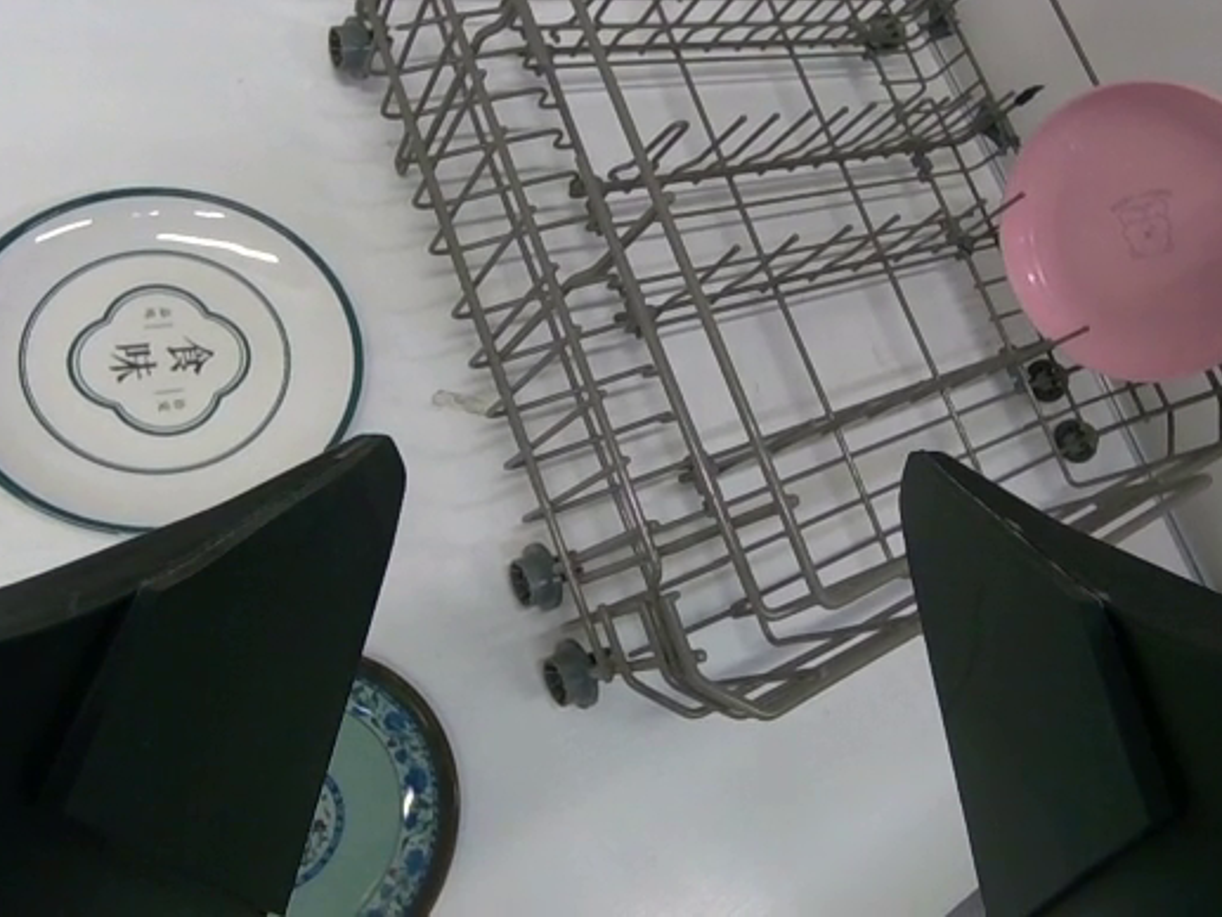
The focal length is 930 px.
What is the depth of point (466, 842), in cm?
44.4
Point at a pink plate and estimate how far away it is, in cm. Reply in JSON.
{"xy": [1142, 183], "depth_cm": 61.8}
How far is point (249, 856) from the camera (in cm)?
10.1
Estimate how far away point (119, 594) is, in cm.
8.2
